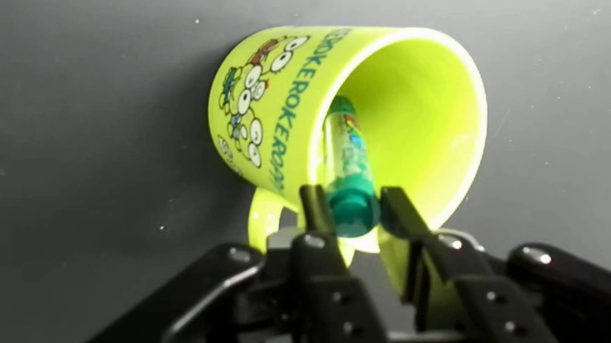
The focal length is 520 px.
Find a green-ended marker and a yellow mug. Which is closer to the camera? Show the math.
Green-ended marker: at (352, 199), depth: about 15.8 cm
Yellow mug: at (402, 69), depth: about 21.3 cm
Depths: 15.8 < 21.3
Closer: green-ended marker
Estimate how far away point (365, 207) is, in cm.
15.8
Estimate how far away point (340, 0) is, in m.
0.27
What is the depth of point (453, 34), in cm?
31.1
